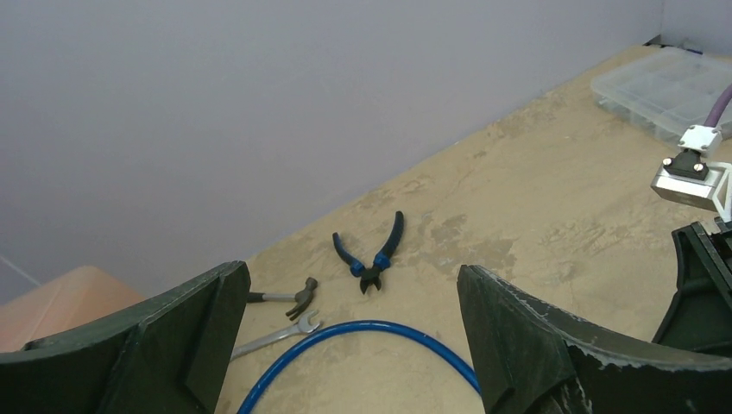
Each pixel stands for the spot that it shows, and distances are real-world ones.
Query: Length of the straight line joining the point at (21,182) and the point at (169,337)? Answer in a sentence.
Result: Measured point to point, the point at (21,182) and the point at (169,337) are 0.617m apart.
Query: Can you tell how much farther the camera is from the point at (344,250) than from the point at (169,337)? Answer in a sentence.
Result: Along the depth axis, the point at (344,250) lies beyond the point at (169,337) by 0.475m.
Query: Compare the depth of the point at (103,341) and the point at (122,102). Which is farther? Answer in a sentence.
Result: Of the point at (103,341) and the point at (122,102), the more distant from the viewpoint is the point at (122,102).
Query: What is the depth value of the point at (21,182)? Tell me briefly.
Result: The point at (21,182) appears at a camera distance of 0.513m.
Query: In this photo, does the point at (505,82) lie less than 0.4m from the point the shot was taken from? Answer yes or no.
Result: no
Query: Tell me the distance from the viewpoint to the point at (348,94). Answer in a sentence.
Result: The z-distance from the camera to the point at (348,94) is 0.598m.
